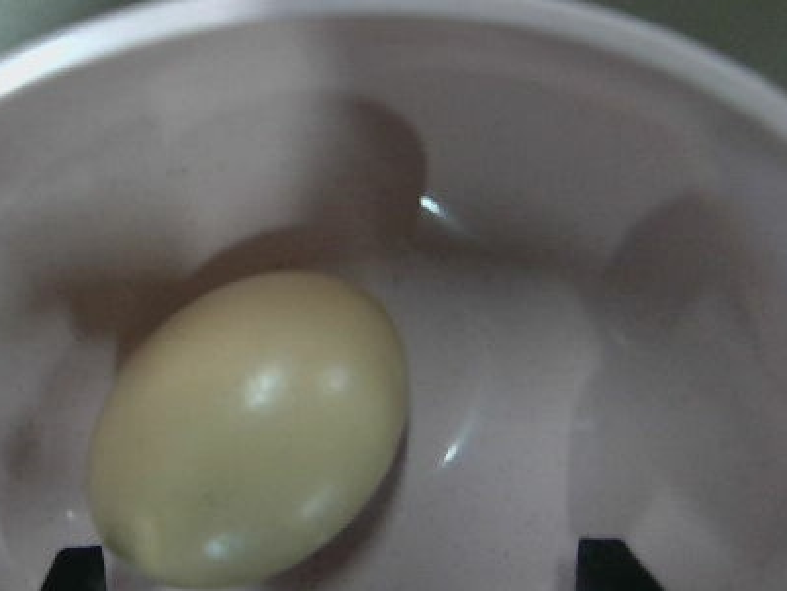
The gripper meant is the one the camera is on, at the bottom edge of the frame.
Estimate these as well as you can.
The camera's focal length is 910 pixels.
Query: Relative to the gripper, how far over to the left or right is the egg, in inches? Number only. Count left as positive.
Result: 0.6
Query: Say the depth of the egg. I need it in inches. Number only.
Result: 5.1
